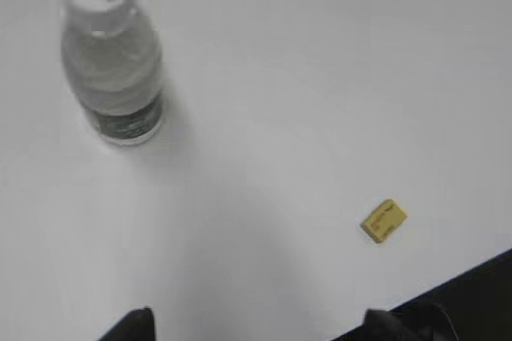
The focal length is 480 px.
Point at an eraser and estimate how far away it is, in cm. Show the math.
Position in the image: (384, 220)
Edges: (369, 235), (398, 206)
Size in pixels = √((398 - 369)² + (235 - 206)²) = 41 px
True size ≈ 3.4 cm
Distance = focal length × true size / size in pixels = 480 × 3.4 / 41 = 39.8 cm
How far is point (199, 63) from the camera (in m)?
0.39
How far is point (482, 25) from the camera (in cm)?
43.5
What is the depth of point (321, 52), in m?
0.41
